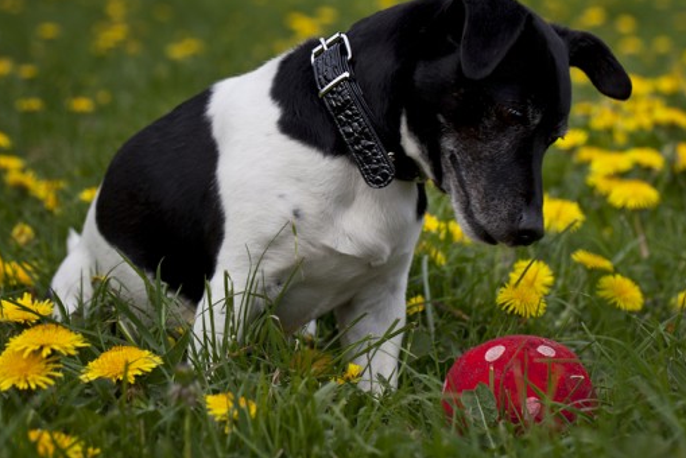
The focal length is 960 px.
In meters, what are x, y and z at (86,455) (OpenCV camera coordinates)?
(-0.46, 0.41, 1.72)

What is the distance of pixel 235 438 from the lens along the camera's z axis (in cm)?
185

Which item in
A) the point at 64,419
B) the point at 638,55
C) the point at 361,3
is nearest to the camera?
the point at 64,419

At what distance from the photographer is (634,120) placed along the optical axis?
4124 mm

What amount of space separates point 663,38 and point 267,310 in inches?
232

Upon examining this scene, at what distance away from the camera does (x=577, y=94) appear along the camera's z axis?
5.60 meters

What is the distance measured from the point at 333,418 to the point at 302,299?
22.6 inches

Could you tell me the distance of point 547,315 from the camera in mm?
2744

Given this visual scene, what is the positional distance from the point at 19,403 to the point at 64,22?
6800mm

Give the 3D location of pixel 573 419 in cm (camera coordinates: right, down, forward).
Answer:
(49, 40, 202)

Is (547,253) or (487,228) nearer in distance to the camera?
(487,228)

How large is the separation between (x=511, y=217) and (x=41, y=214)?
2039 mm

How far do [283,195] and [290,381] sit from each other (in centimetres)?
43

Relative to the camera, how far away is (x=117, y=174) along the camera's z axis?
2.69 m

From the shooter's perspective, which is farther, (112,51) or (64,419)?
(112,51)

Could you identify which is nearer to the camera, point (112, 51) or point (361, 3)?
point (112, 51)

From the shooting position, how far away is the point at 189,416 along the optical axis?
1.80 meters

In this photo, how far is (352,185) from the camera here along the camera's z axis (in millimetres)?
2253

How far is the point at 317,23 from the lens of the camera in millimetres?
6955

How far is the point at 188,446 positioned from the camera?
5.67 ft

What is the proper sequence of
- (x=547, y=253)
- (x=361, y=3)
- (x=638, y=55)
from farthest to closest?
(x=361, y=3)
(x=638, y=55)
(x=547, y=253)

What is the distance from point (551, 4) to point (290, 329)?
684cm

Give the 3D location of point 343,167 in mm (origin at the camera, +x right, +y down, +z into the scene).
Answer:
(0, -143, 2232)
